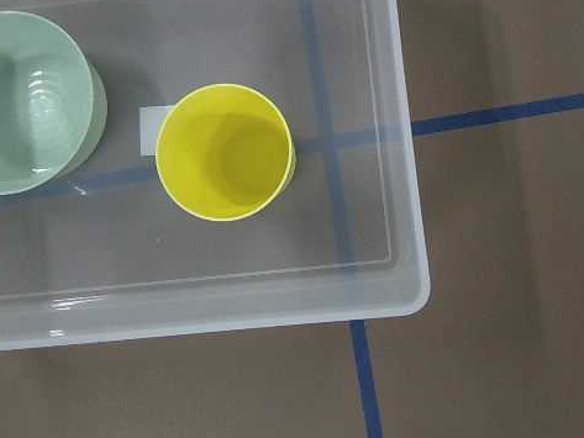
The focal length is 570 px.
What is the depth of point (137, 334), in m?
0.299
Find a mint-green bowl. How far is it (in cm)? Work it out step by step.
Location: (27, 95)
Opposite edges: (28, 14), (28, 189)
Size in pixels = 189 − 14 = 175 px
Real size ≈ 11.4 cm
Distance = focal length × real size ÷ size in pixels = 570 × 11.4 ÷ 175 = 37.1 cm
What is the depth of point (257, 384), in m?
0.387
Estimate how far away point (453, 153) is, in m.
0.395
